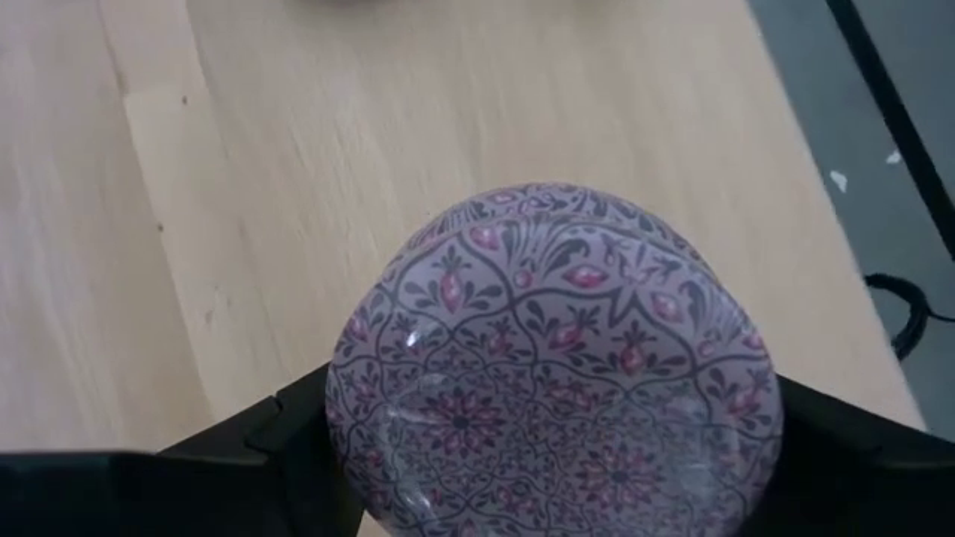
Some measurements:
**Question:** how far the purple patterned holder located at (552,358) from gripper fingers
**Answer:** 4.7 centimeters

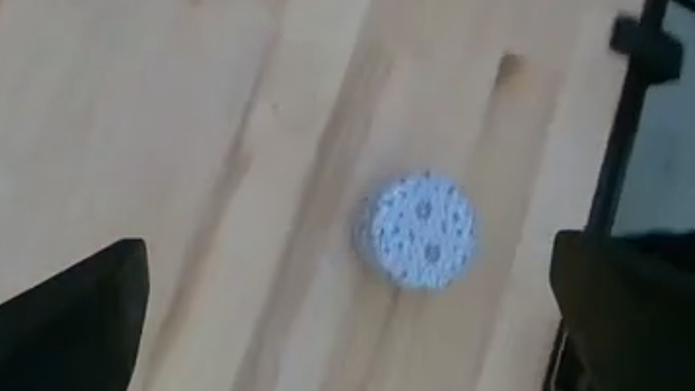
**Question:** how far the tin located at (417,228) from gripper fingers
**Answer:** 22.8 centimeters

